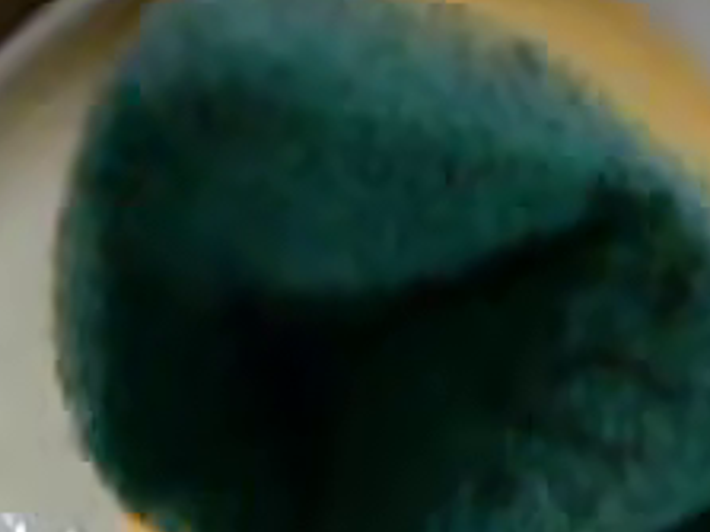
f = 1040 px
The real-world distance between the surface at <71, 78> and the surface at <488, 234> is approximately 3 cm.
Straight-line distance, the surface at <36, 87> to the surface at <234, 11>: 2 cm.
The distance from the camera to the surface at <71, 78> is 8 cm.
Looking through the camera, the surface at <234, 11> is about 7 cm away.
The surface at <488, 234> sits 7 cm from the camera.
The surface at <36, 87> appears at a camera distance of 8 cm.
